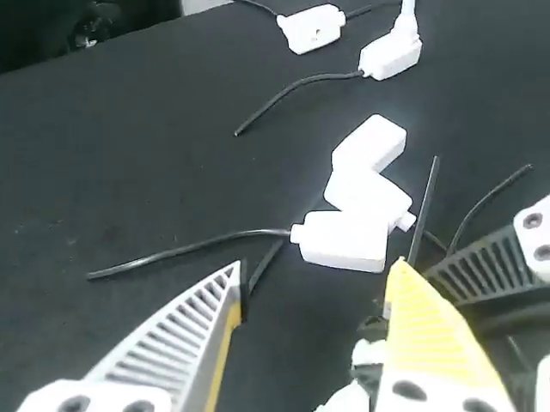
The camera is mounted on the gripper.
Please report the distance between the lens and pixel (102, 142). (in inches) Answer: 11.8 in
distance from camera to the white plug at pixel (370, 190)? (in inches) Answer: 9.0 in
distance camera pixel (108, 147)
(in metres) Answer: 0.297 m
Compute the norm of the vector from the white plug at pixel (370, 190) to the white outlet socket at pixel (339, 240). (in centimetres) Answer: 3.6 cm
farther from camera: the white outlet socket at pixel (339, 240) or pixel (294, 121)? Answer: pixel (294, 121)
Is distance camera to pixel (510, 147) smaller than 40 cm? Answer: yes
